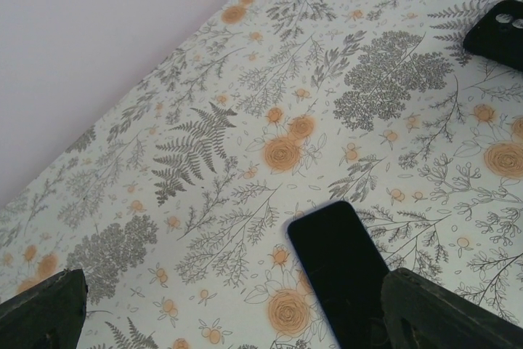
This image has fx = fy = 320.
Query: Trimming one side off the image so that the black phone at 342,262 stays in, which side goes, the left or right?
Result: Left
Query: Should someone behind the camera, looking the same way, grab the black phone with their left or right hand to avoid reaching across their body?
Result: Right
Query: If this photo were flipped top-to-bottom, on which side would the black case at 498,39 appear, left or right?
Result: Right
